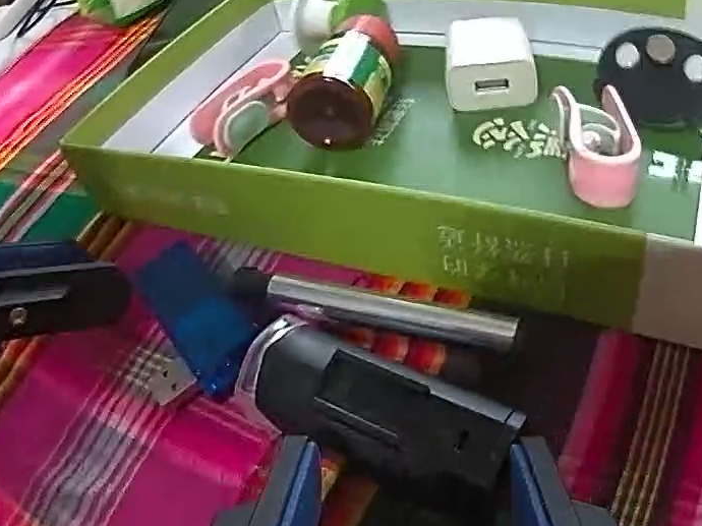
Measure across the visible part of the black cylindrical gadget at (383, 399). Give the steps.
Real size ≈ 2.3 cm
Endpoints: (356, 463), (398, 365)
Size in pixels = √((398 - 356)² + (463 - 365)²) = 107 px
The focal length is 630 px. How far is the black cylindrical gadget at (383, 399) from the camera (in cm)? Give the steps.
Depth = focal length × real size / size in pixels = 630 × 2.3 / 107 = 13.5 cm
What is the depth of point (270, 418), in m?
0.142
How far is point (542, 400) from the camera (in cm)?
14.8
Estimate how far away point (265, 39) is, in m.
0.292
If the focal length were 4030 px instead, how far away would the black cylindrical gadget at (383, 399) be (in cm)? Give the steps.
Depth = focal length × real size / size in pixels = 4030 × 2.3 / 107 = 86.6 cm
